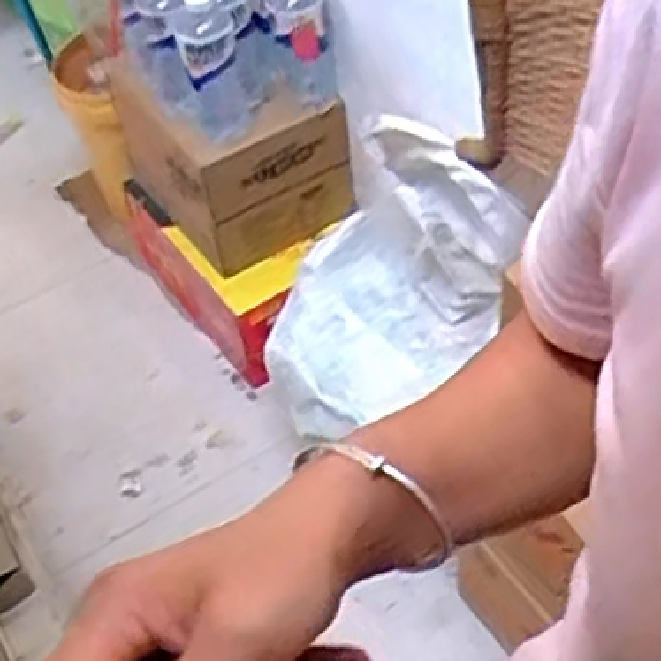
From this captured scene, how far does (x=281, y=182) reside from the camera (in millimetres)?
1698

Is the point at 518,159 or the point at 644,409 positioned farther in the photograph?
the point at 518,159

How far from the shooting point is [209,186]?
5.422 ft

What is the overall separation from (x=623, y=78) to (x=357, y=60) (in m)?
1.201

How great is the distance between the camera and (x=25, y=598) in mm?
1502

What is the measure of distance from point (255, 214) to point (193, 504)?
0.504 meters

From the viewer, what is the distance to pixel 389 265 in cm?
166.9

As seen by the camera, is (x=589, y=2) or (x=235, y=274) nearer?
(x=589, y=2)

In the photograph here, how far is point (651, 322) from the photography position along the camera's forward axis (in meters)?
0.288

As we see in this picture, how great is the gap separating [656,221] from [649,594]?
0.339ft

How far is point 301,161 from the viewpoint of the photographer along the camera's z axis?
1695 millimetres

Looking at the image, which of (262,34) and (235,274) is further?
(235,274)

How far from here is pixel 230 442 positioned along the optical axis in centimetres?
183.3

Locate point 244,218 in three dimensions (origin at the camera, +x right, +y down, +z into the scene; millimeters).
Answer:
(-141, -184, 1706)

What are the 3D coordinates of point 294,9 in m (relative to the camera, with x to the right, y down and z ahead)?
(-0.054, -0.474, 1.546)

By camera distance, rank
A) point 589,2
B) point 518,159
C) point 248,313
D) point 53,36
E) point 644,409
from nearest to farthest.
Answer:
point 644,409 < point 589,2 < point 518,159 < point 248,313 < point 53,36

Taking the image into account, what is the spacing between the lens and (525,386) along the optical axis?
1.351 ft

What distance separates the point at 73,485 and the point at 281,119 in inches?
27.68

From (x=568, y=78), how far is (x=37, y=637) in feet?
3.495

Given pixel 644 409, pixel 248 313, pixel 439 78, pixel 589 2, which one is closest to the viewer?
pixel 644 409

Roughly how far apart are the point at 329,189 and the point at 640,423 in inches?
60.64

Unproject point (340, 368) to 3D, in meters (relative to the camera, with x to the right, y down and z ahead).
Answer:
(0.014, 0.056, 1.520)

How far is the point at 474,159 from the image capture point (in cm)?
112.7
